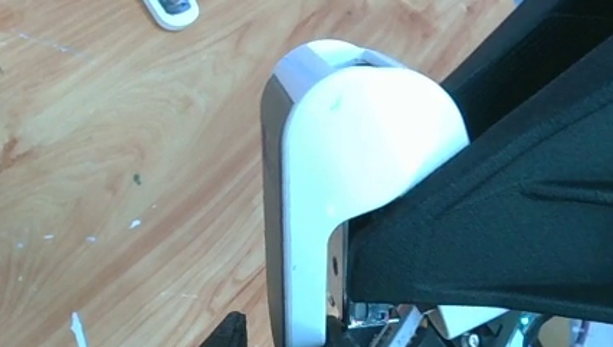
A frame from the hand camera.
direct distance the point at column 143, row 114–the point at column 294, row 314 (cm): 26.3
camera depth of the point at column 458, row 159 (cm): 11.1
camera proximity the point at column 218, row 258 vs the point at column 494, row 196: point at column 494, row 196
